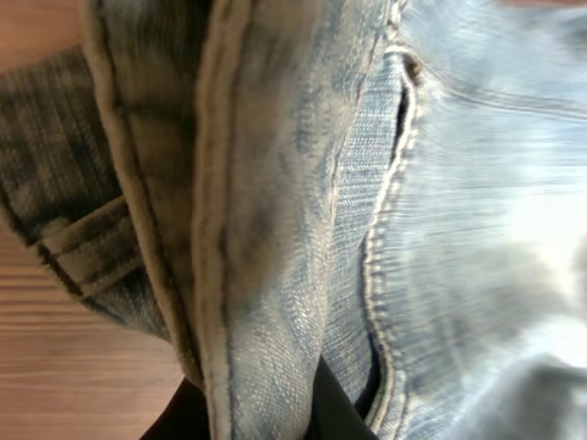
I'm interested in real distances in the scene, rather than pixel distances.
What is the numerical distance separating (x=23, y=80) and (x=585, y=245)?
327mm

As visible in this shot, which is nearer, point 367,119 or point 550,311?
point 367,119

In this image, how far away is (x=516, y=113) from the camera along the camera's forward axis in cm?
22.4

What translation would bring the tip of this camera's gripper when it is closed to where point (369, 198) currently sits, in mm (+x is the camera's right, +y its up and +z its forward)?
(47, 46, 123)

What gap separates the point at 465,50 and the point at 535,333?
185mm

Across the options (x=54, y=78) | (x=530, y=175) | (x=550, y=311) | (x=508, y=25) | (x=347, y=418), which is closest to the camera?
(x=347, y=418)

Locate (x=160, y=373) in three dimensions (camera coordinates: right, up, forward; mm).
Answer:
(-79, -92, 232)

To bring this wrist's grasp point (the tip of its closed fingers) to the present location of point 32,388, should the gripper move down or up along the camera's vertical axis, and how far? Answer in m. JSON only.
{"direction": "down", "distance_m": 0.063}

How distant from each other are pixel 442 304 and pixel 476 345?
0.038 meters

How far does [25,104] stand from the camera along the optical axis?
17.3cm

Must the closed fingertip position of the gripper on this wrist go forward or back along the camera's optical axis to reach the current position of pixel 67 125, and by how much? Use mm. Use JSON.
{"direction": "forward", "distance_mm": 82}

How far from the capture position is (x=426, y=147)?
218mm

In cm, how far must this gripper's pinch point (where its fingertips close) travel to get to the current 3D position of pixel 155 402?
18.0

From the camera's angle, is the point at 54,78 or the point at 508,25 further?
the point at 508,25

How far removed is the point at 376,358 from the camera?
24.4cm

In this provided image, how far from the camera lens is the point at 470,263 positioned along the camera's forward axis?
0.245 m

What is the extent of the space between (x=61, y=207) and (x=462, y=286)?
0.229 m

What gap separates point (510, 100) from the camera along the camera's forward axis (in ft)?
0.725

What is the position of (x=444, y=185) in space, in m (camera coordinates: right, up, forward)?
(0.084, 0.020, 0.228)

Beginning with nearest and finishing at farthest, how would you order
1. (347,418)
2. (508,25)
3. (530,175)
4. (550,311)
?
(347,418), (508,25), (530,175), (550,311)

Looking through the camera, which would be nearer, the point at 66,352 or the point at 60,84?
the point at 60,84

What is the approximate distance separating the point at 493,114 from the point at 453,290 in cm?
10.4

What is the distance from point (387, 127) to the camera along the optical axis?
0.207 meters

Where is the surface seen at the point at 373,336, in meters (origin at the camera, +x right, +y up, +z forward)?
(0.048, -0.070, 0.242)

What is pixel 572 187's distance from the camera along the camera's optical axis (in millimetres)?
246

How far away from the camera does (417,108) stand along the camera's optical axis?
0.209m
